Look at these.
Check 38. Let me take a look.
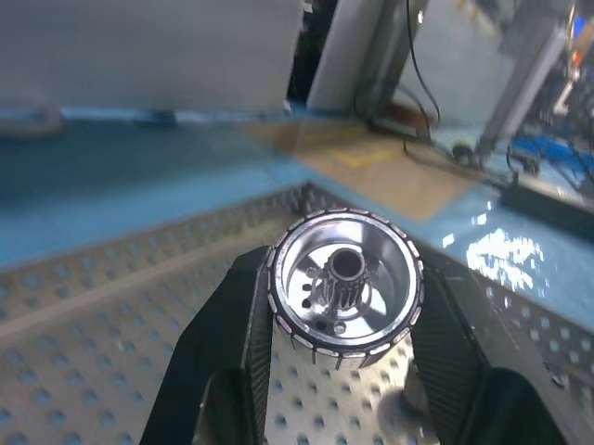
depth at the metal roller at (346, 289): 9 cm
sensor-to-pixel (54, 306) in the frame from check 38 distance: 21 cm
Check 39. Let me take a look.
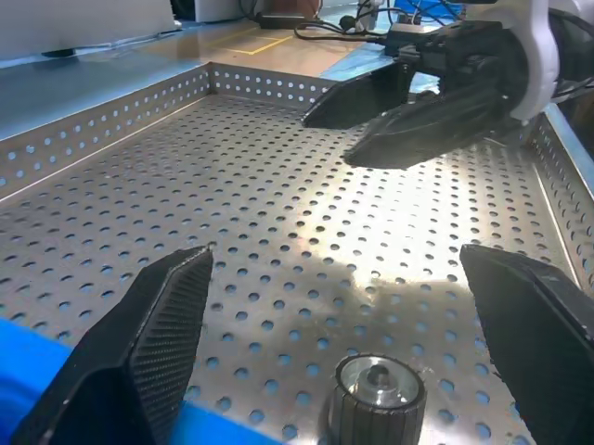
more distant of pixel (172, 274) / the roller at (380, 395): the roller at (380, 395)
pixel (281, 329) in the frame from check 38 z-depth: 8 cm
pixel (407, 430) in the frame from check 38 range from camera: 20 cm
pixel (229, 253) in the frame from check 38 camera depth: 30 cm
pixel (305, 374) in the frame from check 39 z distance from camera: 16 cm
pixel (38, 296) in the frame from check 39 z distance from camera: 19 cm
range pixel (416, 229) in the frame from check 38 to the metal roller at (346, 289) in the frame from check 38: 37 cm
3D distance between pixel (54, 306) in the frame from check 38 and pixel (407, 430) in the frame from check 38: 21 cm
